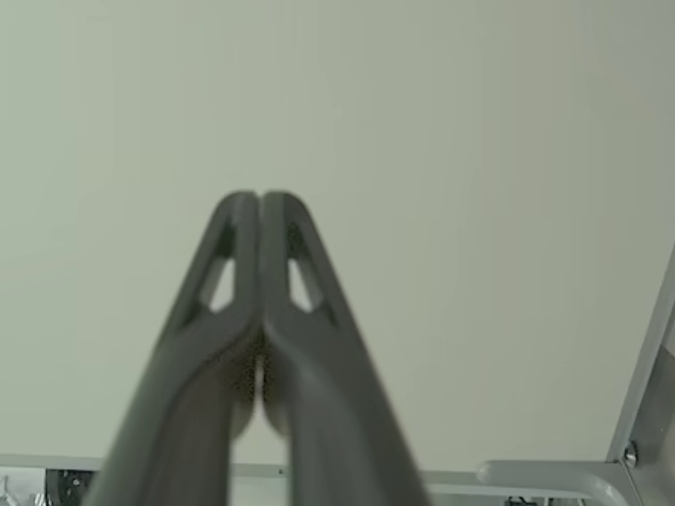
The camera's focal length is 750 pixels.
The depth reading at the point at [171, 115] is 28.9 in.
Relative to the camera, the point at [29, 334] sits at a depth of 34.6 in.
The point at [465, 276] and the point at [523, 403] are 8.6 in apart.
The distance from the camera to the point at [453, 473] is 41.3 in.
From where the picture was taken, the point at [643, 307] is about 35.8 in away.
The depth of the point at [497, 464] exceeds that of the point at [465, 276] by 7.1 in.
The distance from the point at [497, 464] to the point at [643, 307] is 11.7 in.
